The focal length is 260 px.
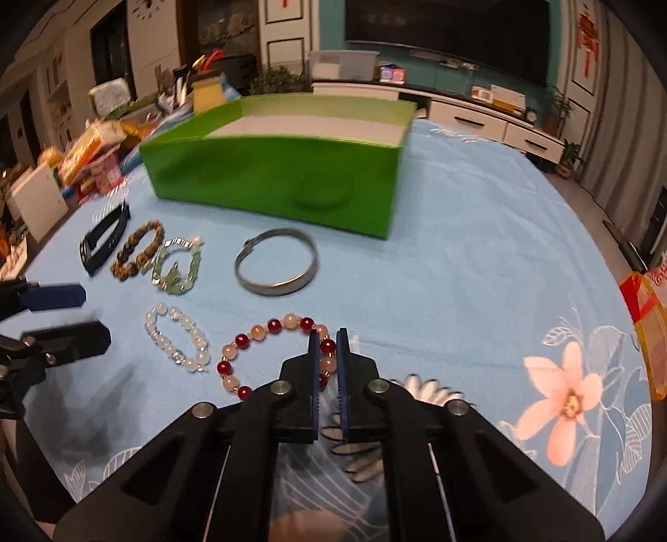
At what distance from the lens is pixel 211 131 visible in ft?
0.993

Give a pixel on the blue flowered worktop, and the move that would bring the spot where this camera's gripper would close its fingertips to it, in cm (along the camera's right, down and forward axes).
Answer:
[480, 259], offset (11.8, -4.6, 4.9)

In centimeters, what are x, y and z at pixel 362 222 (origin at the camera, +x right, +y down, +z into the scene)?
(2.4, -3.6, 18.7)

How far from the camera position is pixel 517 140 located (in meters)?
1.350

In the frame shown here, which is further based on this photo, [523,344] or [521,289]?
[521,289]

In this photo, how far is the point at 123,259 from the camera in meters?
0.178

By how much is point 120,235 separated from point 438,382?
308 mm

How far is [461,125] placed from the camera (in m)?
1.436

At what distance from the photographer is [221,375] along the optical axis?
12.1cm

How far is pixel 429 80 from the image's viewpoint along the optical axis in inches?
58.54

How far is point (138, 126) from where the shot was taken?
0.396m

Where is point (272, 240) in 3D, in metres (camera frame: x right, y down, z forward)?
(-0.044, -0.023, 0.193)

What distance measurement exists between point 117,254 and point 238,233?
0.125 meters

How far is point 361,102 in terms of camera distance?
0.286 metres

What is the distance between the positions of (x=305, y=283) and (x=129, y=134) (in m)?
0.516

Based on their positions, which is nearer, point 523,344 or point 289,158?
point 523,344

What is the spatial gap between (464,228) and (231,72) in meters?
3.777

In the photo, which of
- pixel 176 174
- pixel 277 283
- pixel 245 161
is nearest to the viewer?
pixel 277 283
